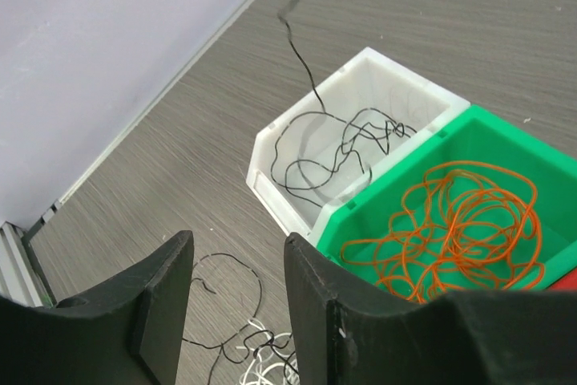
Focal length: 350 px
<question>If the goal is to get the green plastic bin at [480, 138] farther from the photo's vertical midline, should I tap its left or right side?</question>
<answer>left</answer>
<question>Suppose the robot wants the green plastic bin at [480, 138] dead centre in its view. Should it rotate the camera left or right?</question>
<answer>right</answer>
